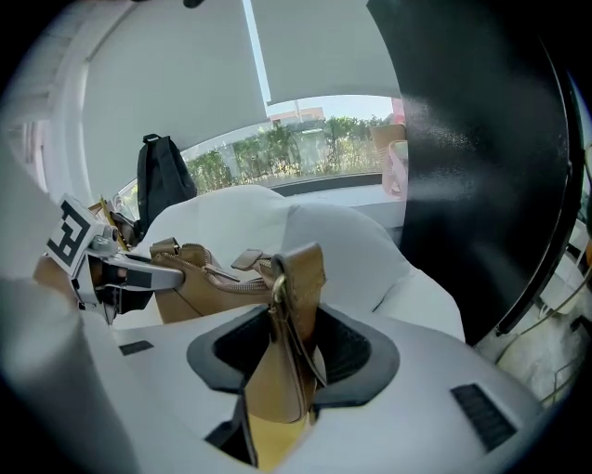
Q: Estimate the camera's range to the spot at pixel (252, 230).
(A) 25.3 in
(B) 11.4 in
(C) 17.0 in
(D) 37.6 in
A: B
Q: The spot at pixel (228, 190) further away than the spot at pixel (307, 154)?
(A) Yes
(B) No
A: B
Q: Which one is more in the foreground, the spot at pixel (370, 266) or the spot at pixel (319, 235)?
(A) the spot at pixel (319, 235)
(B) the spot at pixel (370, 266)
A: B
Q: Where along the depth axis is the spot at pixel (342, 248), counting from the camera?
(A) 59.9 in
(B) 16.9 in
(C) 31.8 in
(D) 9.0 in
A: D
